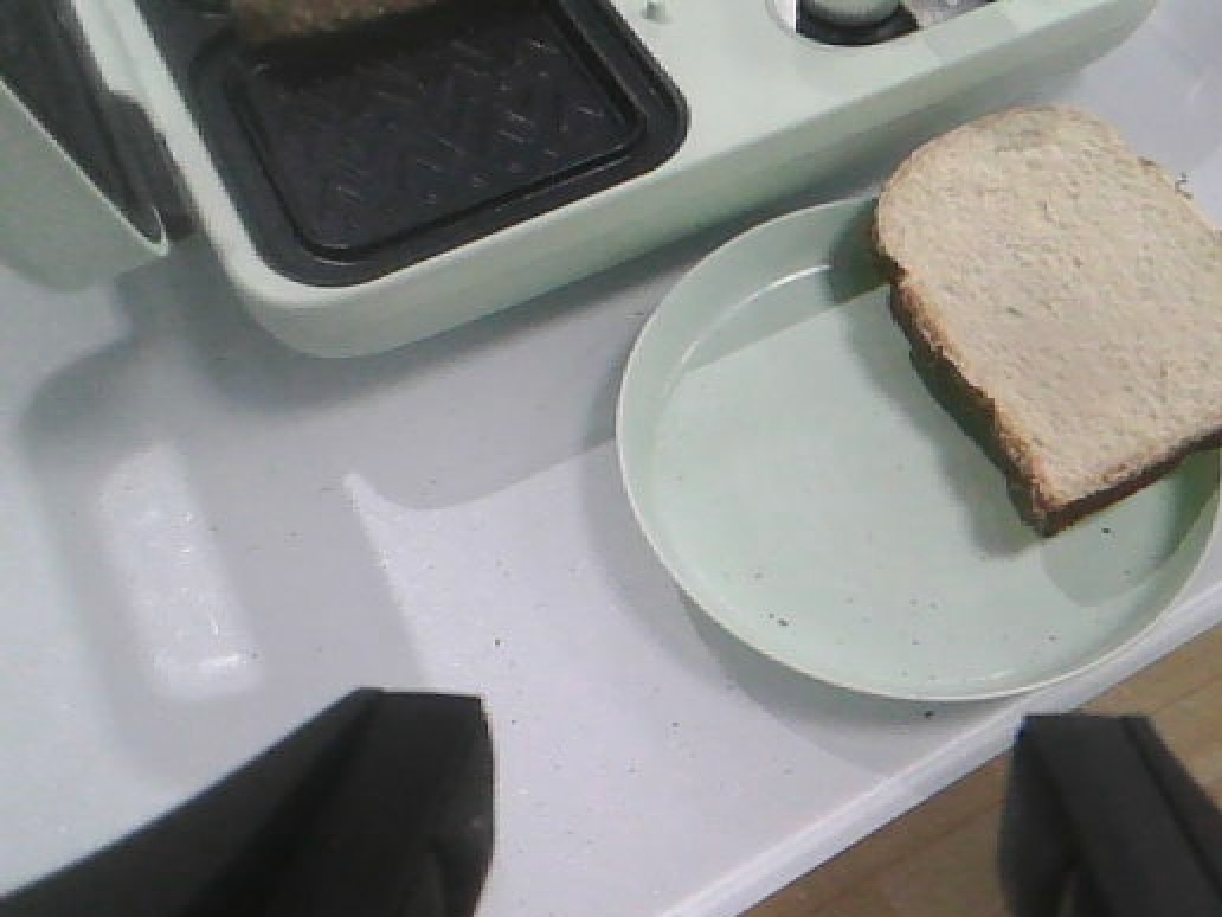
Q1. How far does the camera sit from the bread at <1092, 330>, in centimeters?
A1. About 36.3 cm from the camera.

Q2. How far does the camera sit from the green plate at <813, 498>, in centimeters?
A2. About 36.3 cm from the camera.

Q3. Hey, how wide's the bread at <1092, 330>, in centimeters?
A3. 10.5 cm or so.

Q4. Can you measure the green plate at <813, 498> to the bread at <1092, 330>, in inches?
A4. Around 4.0 in, point to point.

